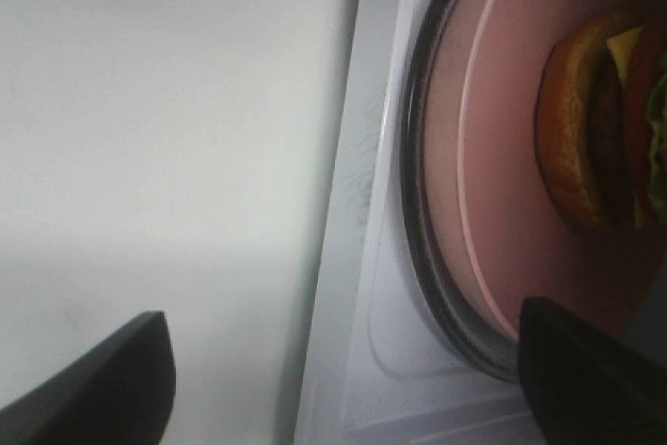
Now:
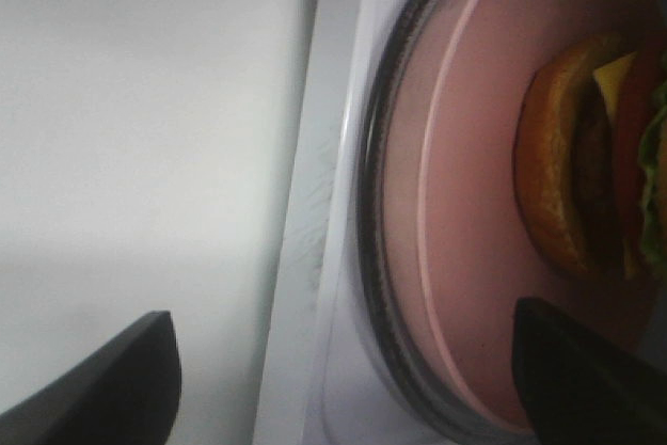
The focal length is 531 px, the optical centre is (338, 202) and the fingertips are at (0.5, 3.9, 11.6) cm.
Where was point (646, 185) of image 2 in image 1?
[653, 138]
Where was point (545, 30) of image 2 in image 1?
[563, 6]
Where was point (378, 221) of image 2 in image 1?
[419, 166]
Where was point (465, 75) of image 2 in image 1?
[493, 45]
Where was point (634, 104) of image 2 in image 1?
[642, 67]
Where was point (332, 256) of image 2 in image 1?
[378, 197]
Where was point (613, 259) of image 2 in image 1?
[623, 212]
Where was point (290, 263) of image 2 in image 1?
[340, 205]
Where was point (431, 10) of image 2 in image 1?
out of view
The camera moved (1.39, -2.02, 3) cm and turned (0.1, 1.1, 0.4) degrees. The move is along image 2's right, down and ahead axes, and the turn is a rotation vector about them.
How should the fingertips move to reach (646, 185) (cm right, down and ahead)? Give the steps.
In image 1: (653, 138)
Lens distortion: small
Without the rotation = (653, 138) rotated by (-0.1, -1.1, -0.4) degrees = (639, 138)
Shift in y = 138 - 185 = -47 px
Pixels from centre = 138 - 202 = -64 px
Depth = (focal length * move down - pixels from centre * move ahead) / shift = (531 * (-2.02) - (-64) * 3) / (-47) = (-1072.62 - (-192)) / (-47) = -880.62 / (-47) = 18.7 cm
Right of the camera = (x - centre x) * depth / focal length = (646 - 338) * 18.7 / 531 = 10.8 cm
Down from the camera = (y - centre y) * depth / focal length = (185 - 202) * 18.7 / 531 = -0.6 cm
Offset = (right, down, depth) - fingertips = (10.8, -0.6, 18.7) - (0.5, 3.9, 11.6) = (10.3, -4.5, 7.1) cm
Is that point where the fingertips would close? no
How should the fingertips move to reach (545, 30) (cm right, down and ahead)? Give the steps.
In image 1: (563, 6)
Lens distortion: small, but the shift is too small to rely on once the turn is undone
Estimated depth ~ 23.0 cm
Right of the camera = (x - centre x) * depth / focal length = (545 - 338) * 23.0 / 531 = 9.0 cm
Down from the camera = (y - centre y) * depth / focal length = (30 - 202) * 23.0 / 531 = -7.5 cm
Offset = (right, down, depth) - fingertips = (9.0, -7.5, 23.0) - (0.5, 3.9, 11.6) = (8.5, -11.4, 11.4) cm
Is that point where the fingertips would close? no
